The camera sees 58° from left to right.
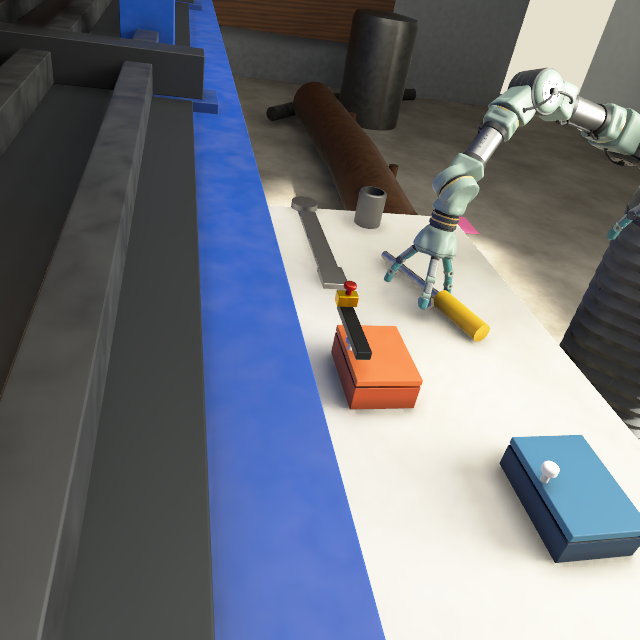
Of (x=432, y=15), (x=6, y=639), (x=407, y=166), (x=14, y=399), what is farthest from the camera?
(x=432, y=15)

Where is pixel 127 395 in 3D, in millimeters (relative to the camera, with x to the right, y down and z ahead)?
(-147, 57, 436)

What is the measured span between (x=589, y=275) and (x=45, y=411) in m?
3.68

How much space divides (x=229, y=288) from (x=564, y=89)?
3.198 feet

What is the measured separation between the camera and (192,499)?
37.0 centimetres

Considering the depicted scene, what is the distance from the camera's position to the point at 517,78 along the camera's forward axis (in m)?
1.22

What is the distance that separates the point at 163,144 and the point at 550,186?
180.87 inches

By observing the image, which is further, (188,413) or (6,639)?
(188,413)

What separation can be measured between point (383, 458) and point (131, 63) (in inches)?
32.65

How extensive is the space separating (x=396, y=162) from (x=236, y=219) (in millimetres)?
4192

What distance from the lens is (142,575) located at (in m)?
0.32

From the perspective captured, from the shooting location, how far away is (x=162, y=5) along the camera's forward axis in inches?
50.93

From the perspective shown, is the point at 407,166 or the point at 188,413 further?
the point at 407,166

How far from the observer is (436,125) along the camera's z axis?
5.90 metres

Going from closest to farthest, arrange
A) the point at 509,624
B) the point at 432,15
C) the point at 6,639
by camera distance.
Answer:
the point at 6,639, the point at 509,624, the point at 432,15

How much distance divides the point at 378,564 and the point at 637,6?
25.321 ft

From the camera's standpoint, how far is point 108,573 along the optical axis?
32.1cm

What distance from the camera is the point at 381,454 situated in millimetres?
917

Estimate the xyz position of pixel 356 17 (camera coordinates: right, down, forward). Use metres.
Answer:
(0.319, -2.648, 5.016)

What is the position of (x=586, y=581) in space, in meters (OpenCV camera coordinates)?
(0.365, 0.358, 0.784)

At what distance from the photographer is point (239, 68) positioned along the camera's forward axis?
20.526ft

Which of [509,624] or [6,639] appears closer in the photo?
[6,639]

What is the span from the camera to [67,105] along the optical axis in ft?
3.17
